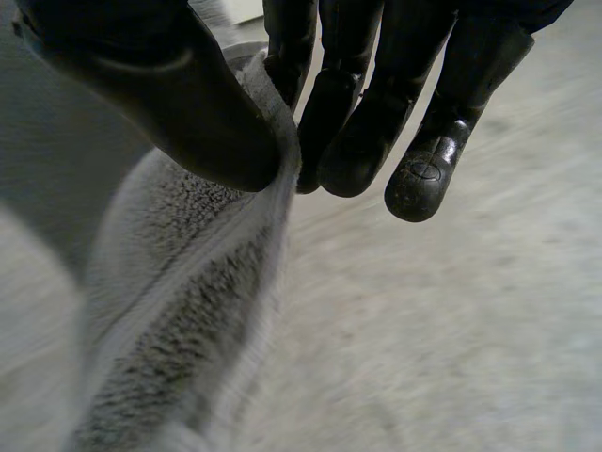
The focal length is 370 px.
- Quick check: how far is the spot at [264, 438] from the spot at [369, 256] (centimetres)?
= 30.2
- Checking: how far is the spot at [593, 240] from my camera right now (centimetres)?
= 59.5
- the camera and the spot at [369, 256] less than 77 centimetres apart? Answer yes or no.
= yes
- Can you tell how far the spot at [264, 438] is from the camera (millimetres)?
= 483
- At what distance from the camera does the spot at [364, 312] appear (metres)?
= 0.558
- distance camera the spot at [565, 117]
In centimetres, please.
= 72.1
